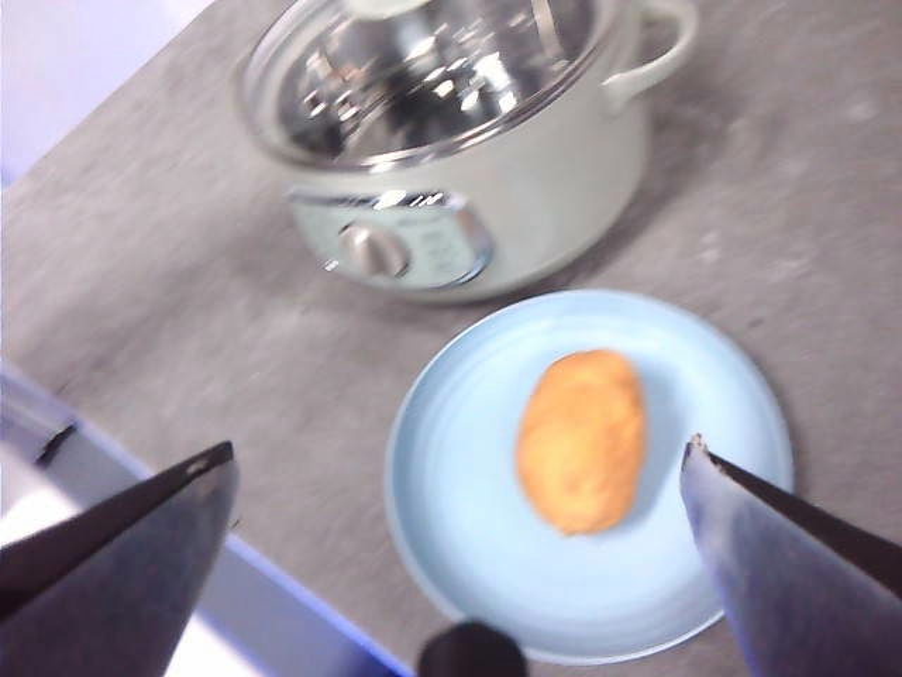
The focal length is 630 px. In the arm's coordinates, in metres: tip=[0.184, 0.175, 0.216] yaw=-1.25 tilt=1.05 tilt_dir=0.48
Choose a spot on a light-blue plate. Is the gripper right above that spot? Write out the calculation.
Light-blue plate: at (622, 593)
Going straight down, the gripper lands at: (569, 654)
Offset right in the image ≈ 0.025 m
Offset up in the image ≈ 0.028 m
Image right, in the arm's axes = (cos(yaw), sin(yaw)) = (cos(-1.25), sin(-1.25)) = (0.315, -0.949)
Image up, in the arm's axes = (-sin(yaw), cos(yaw)) = (0.949, 0.315)
Move = offset right × image right + offset up × image up = 0.025 × (0.315, -0.949) + 0.028 × (0.949, 0.315) = (0.034, -0.015) m
New position = tip + move = (0.184, 0.175) + (0.034, -0.015) = (0.218, 0.160) m
Length of the move = √(0.034² + (-0.015)²) = 0.037 m
Lined up (within 0.02 m)? 0.037 ≥ 0.02, so no
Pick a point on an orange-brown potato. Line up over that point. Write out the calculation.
Orange-brown potato: at (581, 447)
Going straight down, the gripper lands at: (569, 654)
Offset right in the image ≈ 0.017 m
Offset up in the image ≈ 0.077 m
Image right, in the arm's axes = (cos(yaw), sin(yaw)) = (cos(-1.25), sin(-1.25)) = (0.315, -0.949)
Image up, in the arm's axes = (-sin(yaw), cos(yaw)) = (0.949, 0.315)
Move = offset right × image right + offset up × image up = 0.017 × (0.315, -0.949) + 0.077 × (0.949, 0.315) = (0.078, 0.008) m
New position = tip + move = (0.184, 0.175) + (0.078, 0.008) = (0.262, 0.183) m
Length of the move = √(0.078² + 0.008²) = 0.078 m
Already lined up (within 0.02 m)? 0.078 ≥ 0.02, so no
